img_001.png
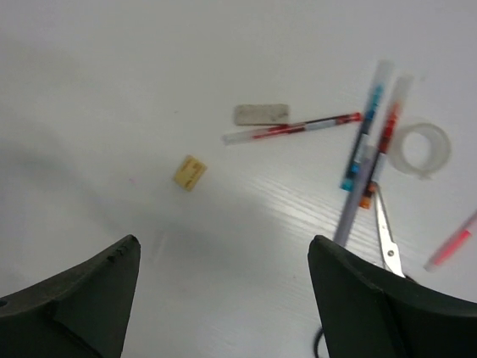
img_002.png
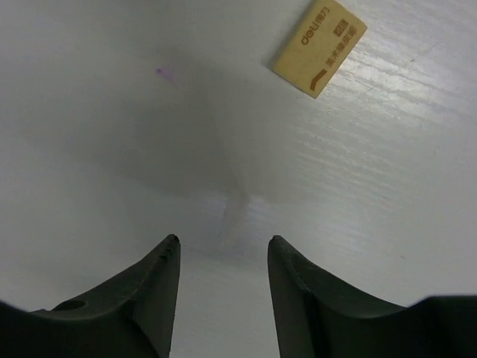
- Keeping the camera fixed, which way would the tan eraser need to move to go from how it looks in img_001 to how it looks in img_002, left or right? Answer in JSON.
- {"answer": "right"}
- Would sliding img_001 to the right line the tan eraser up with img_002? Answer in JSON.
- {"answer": "yes"}
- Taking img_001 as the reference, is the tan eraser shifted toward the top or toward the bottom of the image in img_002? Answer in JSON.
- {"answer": "toward the top"}
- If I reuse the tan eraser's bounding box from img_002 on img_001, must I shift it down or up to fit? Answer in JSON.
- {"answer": "down"}
